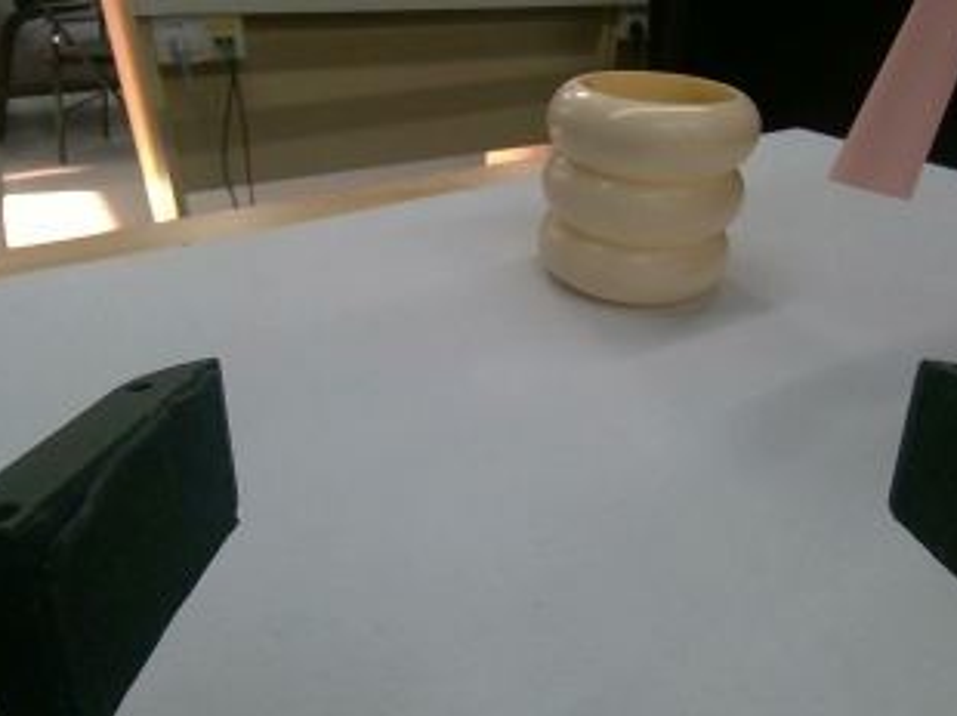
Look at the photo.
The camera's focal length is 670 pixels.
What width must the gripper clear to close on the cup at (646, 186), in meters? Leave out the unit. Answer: 0.097
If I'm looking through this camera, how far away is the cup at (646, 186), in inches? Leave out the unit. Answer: 12.3
